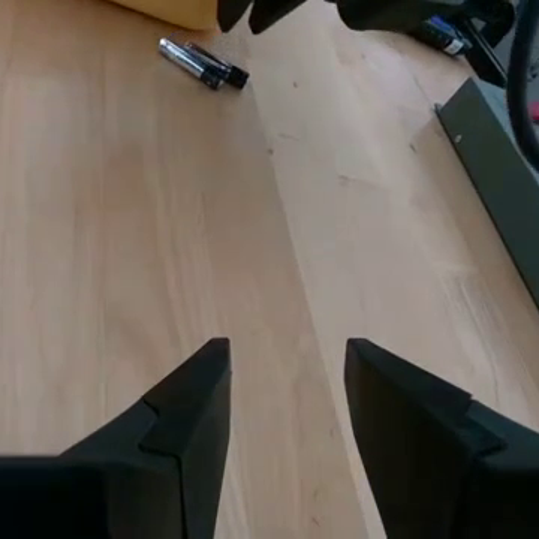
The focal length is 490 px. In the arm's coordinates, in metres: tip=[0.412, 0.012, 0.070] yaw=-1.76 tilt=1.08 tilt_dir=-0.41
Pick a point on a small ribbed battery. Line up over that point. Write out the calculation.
Small ribbed battery: pixel (174, 53)
Going straight down, the gripper lands at: (186, 459)
Error right in the picture ≈ -0.030 m
Error up in the picture ≈ 0.230 m
Picture right, in the arm's axes = (cos(yaw), sin(yaw)) = (cos(-1.76), sin(-1.76)) = (-0.188, -0.982)
Picture up, in the arm's axes = (-sin(yaw), cos(yaw)) = (0.982, -0.188)
Move = error right × picture right + error up × picture up = -0.030 × (-0.188, -0.982) + 0.230 × (0.982, -0.188) = (0.232, -0.014) m
New position = tip + move = (0.412, 0.012) + (0.232, -0.014) = (0.644, -0.002) m
Length of the move = √(0.232² + (-0.014)²) = 0.232 m
Already lined up (within 0.02 m)? 0.232 ≥ 0.02, so no
